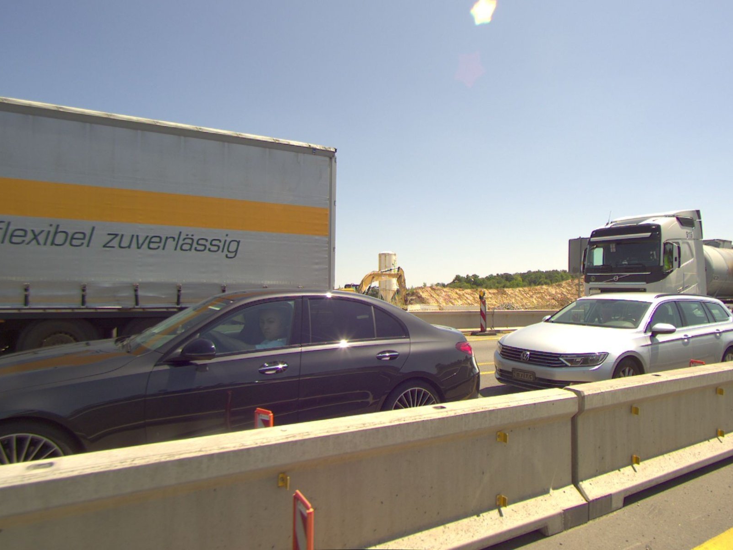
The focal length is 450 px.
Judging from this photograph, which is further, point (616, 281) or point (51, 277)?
point (616, 281)

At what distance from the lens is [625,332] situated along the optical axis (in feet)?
19.1

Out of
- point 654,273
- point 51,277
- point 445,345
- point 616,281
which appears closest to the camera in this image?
point 445,345

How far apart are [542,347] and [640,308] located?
2.26 m

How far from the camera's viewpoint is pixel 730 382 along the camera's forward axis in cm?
427

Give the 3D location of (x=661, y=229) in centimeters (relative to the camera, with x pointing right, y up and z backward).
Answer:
(846, 125, -1283)

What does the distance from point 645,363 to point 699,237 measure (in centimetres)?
1082

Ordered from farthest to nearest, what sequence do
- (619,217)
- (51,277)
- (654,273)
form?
(619,217), (654,273), (51,277)

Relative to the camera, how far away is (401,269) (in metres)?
51.7

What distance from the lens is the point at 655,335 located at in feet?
19.3

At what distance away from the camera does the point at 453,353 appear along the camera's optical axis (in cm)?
445

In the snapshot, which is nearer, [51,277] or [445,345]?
[445,345]

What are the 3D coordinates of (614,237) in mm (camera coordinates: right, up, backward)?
(7640, 1107, -13807)

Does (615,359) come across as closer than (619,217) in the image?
Yes

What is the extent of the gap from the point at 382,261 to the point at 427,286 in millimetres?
14207

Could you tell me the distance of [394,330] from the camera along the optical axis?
4197 millimetres

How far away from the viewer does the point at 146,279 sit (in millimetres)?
7240

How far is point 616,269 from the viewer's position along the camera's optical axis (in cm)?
1367

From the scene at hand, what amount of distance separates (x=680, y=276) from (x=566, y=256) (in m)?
8.18

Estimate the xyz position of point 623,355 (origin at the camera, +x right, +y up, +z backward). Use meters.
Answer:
(3.33, -1.00, -5.78)

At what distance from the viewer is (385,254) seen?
6289cm

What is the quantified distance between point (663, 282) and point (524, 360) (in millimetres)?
9528

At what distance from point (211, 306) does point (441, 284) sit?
74.6 meters
